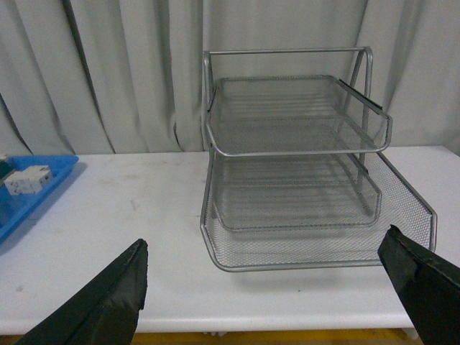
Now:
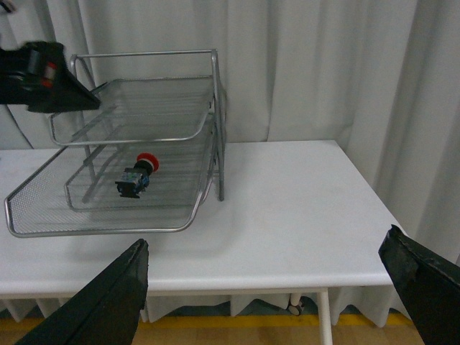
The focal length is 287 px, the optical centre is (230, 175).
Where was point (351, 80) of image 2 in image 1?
hidden
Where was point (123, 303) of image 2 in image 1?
on the gripper
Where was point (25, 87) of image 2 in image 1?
moved
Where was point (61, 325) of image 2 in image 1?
on the gripper
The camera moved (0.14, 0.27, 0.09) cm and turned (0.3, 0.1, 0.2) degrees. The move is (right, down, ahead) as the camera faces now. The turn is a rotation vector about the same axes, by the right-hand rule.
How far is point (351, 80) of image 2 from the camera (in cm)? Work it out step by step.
Same point in image 1: hidden, so can't triangulate
Depth by eye ~ 68.3 cm
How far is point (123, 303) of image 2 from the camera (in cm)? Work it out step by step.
Same point in image 1: it moves with the camera, so can't triangulate
Depth by eye ~ 8.1 cm
